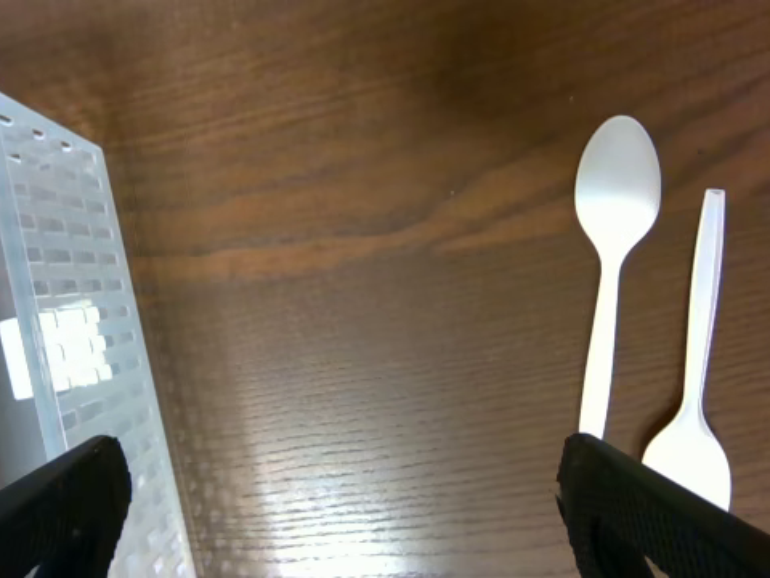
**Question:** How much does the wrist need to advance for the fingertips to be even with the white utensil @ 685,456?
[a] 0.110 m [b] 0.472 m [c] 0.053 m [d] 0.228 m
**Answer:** [a] 0.110 m

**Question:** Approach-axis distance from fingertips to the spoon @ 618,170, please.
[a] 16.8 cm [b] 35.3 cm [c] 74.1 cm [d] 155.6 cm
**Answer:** [a] 16.8 cm

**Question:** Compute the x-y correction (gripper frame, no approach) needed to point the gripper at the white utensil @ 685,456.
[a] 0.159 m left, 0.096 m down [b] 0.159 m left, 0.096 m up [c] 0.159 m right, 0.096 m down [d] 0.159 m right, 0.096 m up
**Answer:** [c] 0.159 m right, 0.096 m down

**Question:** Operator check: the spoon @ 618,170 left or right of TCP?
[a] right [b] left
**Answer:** [a] right

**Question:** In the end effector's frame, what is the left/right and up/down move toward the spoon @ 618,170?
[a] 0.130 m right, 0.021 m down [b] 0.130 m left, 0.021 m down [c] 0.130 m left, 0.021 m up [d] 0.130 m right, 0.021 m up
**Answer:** [d] 0.130 m right, 0.021 m up

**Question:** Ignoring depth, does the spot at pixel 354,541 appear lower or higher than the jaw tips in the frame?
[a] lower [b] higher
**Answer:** [a] lower

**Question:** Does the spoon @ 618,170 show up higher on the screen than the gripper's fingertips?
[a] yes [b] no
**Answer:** [a] yes

